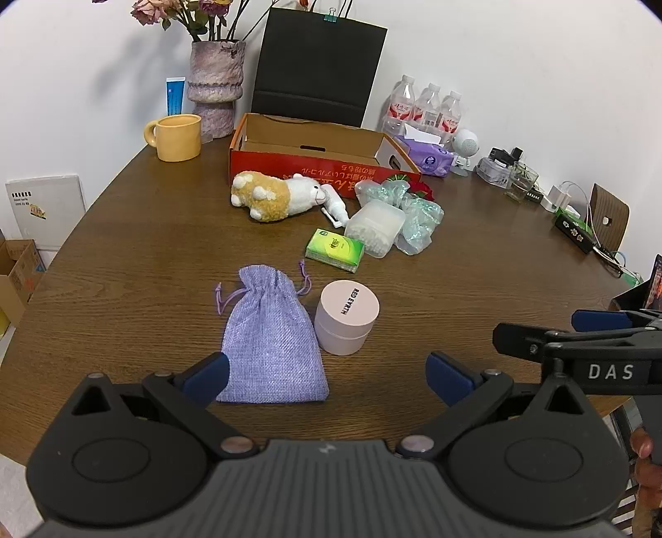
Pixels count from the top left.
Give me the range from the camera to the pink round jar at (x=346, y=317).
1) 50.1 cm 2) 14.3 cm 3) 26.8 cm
3
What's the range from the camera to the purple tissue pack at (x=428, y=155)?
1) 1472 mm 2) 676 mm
2
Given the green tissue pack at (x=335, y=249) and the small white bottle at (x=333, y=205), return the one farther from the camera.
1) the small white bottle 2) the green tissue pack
1
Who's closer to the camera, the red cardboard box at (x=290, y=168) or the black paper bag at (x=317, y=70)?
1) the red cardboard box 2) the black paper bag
1
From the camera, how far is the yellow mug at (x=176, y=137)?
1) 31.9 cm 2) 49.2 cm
2
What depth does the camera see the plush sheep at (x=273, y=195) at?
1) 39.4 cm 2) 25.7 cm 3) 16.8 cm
1
